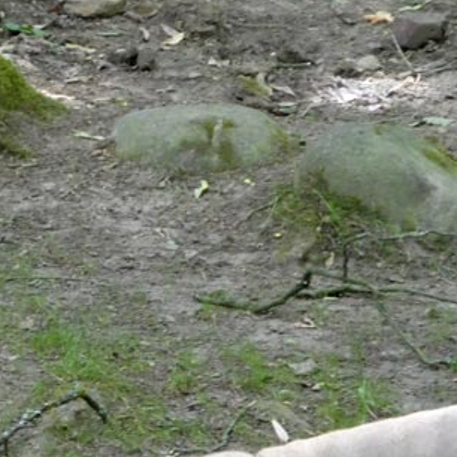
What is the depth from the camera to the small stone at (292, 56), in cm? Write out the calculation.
Edges: (275, 56), (312, 58)
Physical size across the line of sight: about 26.9 cm
Size in the image = sqrt((312 - 275)^2 + (58 - 56)^2) = 37 px
Focal length: about 1840 px
Distance = focal length * physical size / size in the image = 1840 * 26.9 / 37 = 1337.7 cm
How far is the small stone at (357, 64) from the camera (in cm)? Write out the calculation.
Edges: (333, 72), (381, 62)
Physical size across the line of sight: about 35.1 cm
Size in the image = sqrt((381 - 333)^2 + (72 - 62)^2) = 49 px
Distance = focal length * physical size / size in the image = 1840 * 35.1 / 49 = 1318.0 cm
